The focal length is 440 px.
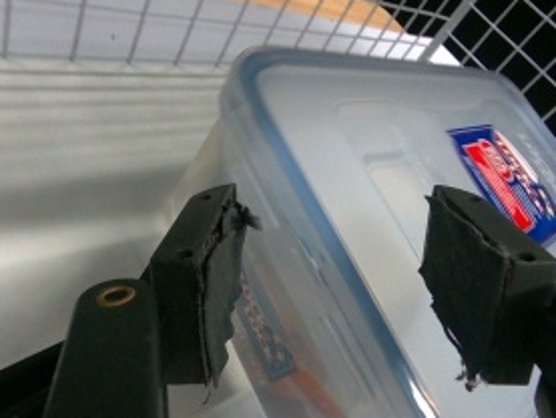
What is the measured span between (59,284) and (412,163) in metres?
0.115

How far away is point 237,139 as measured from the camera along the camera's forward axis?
100 mm

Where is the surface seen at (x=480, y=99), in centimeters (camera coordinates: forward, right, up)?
(20.2, 9.6, 5.2)

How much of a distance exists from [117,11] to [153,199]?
0.128 metres

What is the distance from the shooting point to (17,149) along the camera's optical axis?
0.156m

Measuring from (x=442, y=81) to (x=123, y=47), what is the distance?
15.4 centimetres

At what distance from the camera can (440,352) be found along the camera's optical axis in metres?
0.090

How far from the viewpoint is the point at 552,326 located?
0.064 m

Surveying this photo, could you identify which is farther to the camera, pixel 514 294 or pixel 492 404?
pixel 492 404

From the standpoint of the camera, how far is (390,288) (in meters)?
0.092

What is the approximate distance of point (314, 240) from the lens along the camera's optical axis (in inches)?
3.49

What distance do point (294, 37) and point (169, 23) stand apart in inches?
4.20

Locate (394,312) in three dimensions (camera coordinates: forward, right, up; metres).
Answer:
(0.089, 0.024, -0.021)

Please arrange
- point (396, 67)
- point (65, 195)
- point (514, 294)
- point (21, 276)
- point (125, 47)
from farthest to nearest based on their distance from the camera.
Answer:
point (125, 47) > point (396, 67) > point (65, 195) > point (21, 276) > point (514, 294)

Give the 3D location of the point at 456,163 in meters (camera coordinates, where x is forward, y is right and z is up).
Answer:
(0.159, 0.066, 0.017)

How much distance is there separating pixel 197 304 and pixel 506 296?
5.0cm

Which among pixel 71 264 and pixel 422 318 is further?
pixel 71 264

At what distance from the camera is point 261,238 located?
101mm

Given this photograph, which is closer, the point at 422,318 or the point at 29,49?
the point at 422,318

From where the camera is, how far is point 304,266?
0.297ft

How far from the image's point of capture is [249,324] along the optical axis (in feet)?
0.371

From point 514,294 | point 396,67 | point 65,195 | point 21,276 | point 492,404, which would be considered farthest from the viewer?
point 396,67

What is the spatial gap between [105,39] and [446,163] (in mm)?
171
